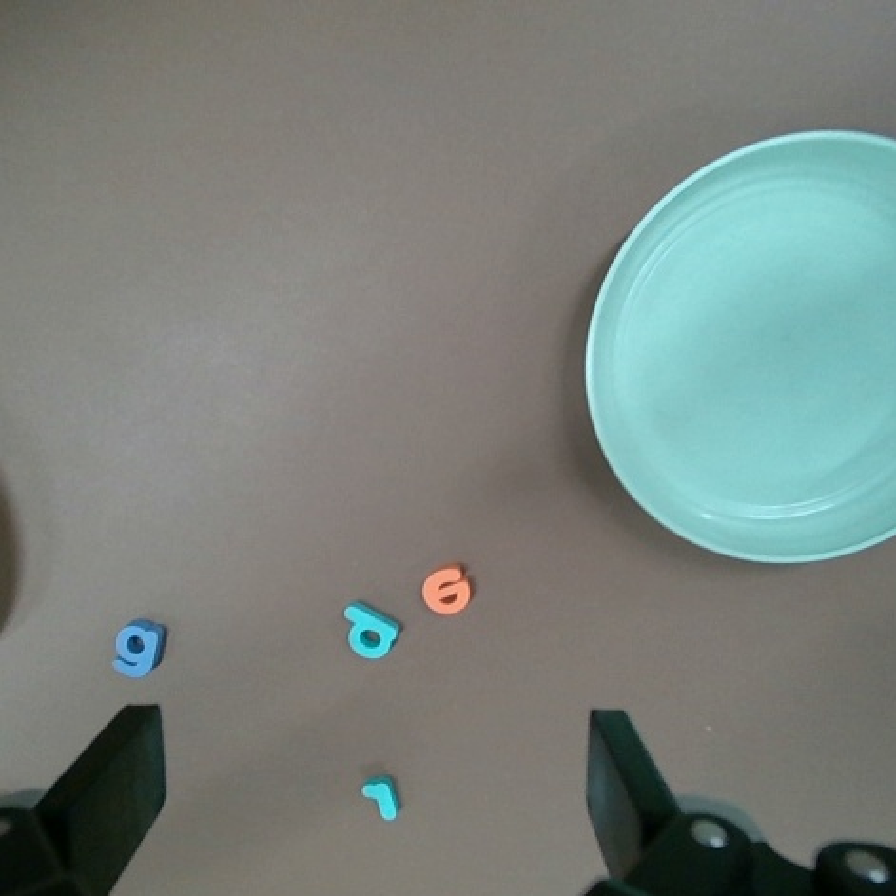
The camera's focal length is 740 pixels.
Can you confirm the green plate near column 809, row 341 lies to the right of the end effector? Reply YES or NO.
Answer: YES
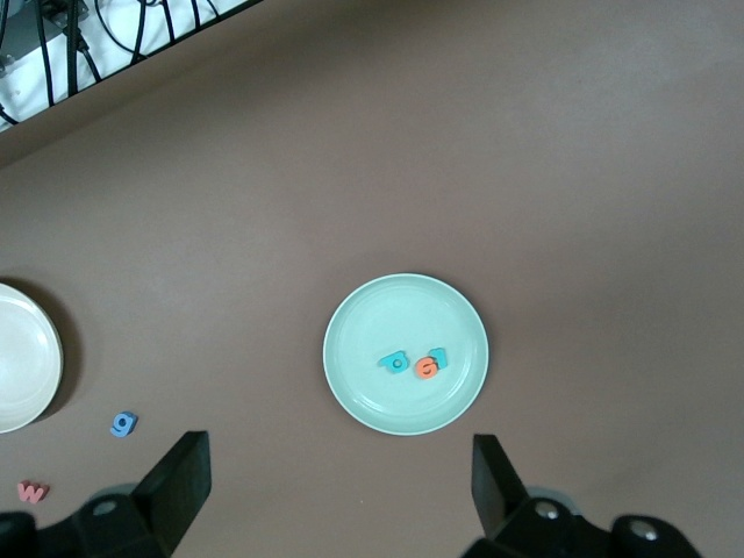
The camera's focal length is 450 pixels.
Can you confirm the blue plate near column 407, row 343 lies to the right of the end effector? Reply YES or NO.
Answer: YES
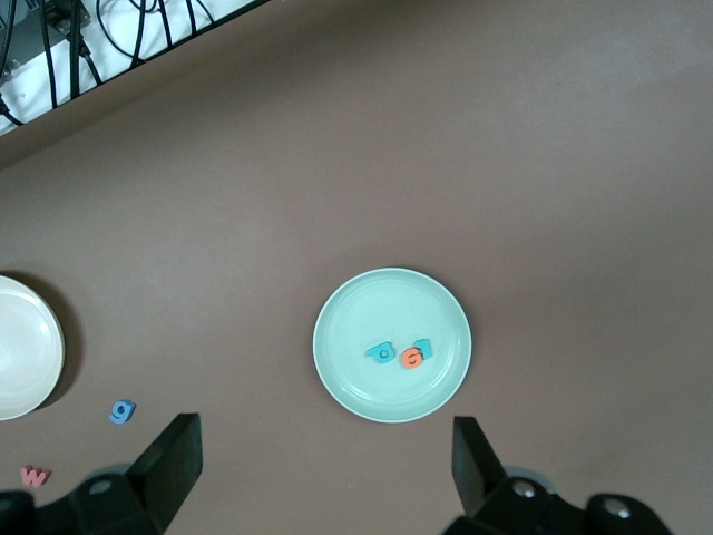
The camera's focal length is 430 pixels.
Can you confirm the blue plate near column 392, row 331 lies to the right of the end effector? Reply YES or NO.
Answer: YES
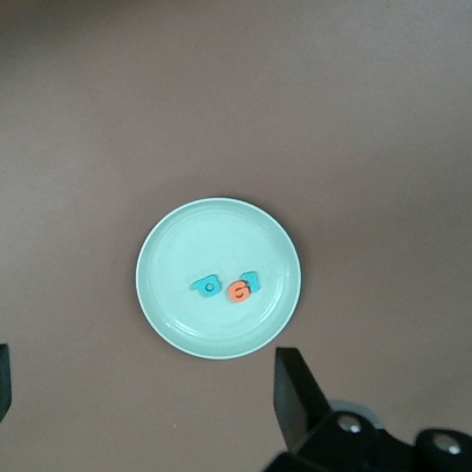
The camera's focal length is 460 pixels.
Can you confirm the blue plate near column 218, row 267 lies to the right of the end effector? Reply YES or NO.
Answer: YES
